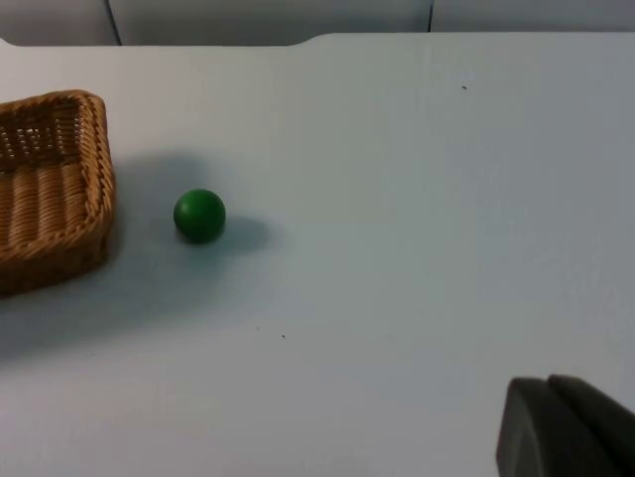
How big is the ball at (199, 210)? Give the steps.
Real size ≈ 4.7 cm
Endpoints: (199, 189), (199, 243)
Apparent size = 243 - 189 = 54 px
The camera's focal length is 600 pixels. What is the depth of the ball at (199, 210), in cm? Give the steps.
Depth = focal length × real size / apparent size = 600 × 4.7 / 54 = 52.2 cm
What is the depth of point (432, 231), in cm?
53.1
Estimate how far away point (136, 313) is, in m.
0.481
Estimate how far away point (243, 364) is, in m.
0.448
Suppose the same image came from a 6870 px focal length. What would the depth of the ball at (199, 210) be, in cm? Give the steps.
Depth = focal length × real size / apparent size = 6870 × 4.7 / 54 = 597.9 cm
